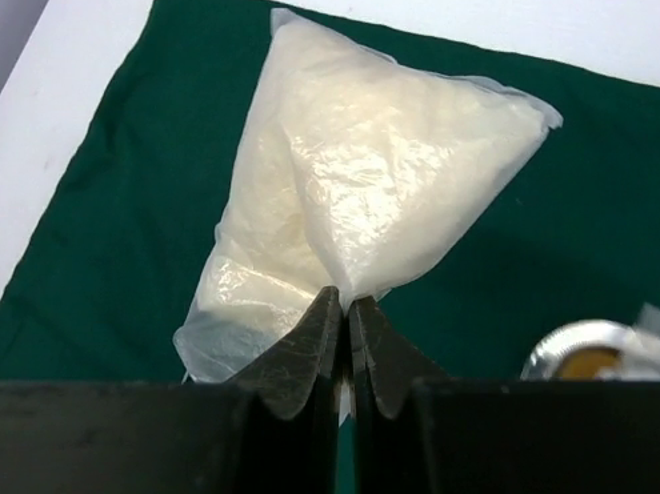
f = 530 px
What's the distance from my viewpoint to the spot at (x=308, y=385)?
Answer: The depth is 8.0 centimeters.
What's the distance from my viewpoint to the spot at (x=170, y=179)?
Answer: The depth is 39.1 centimeters.
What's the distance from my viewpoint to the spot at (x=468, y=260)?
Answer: The depth is 30.4 centimeters.
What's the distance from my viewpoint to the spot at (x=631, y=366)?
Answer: The depth is 24.7 centimeters.
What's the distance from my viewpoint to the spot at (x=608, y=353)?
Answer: The depth is 25.8 centimeters.
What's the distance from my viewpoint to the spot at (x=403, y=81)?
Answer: The depth is 13.6 centimeters.
